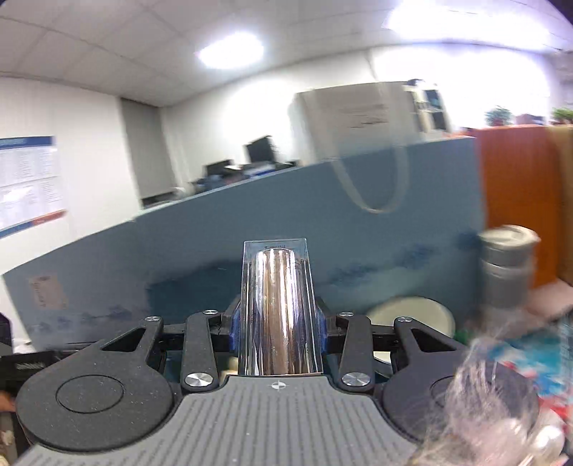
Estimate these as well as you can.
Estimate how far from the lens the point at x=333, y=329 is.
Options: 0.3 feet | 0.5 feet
0.3 feet

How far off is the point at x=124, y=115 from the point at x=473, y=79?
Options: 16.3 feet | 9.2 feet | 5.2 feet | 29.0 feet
16.3 feet

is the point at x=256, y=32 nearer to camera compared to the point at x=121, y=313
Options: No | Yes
No

